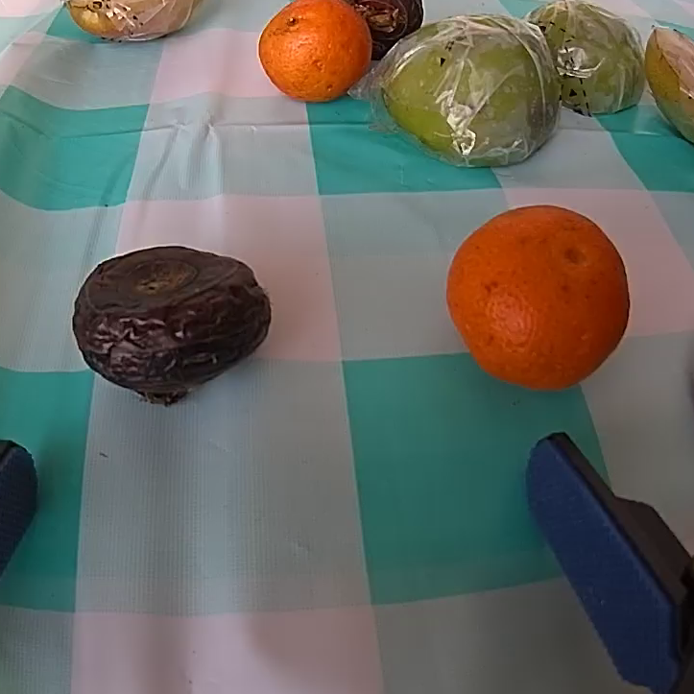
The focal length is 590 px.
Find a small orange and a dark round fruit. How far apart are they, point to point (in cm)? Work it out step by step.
Small orange: pixel (538, 302), depth ≈ 10.6 cm
Dark round fruit: pixel (159, 320), depth ≈ 10.9 cm
Offset in the image plane ≈ 7.2 cm
Depth offset = 10.9 - 10.6 = 0.3 cm
Straight-line distance = √(offset in the image plane² + depth offset²) = √(7.2² + 0.3²) = 7.2 cm
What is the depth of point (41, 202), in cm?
16.8
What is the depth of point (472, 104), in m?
0.166
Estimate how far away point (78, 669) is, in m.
0.087
